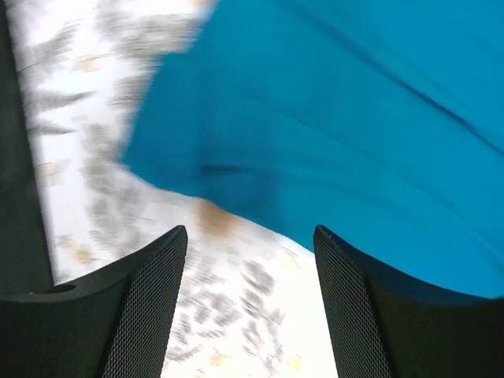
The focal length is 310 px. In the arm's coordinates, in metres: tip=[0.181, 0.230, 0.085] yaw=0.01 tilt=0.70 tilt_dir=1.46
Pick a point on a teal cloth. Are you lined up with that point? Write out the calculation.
Teal cloth: pixel (349, 117)
Spot straight below the gripper: (241, 202)
Gap right in the image ≈ 0.075 m
Gap up in the image ≈ 0.058 m
Image right, in the arm's axes = (cos(yaw), sin(yaw)) = (cos(0.01), sin(0.01)) = (1.000, 0.010)
Image up, in the arm's axes = (-sin(yaw), cos(yaw)) = (-0.010, 1.000)
Move = gap right × image right + gap up × image up = 0.075 × (1.000, 0.010) + 0.058 × (-0.010, 1.000) = (0.074, 0.059) m
Target = tip + move = (0.181, 0.230) + (0.074, 0.059) = (0.255, 0.289) m
Distance to move = √(0.074² + 0.059²) = 0.095 m
Lined up (within 0.02 m)? 0.095 ≥ 0.02, so no
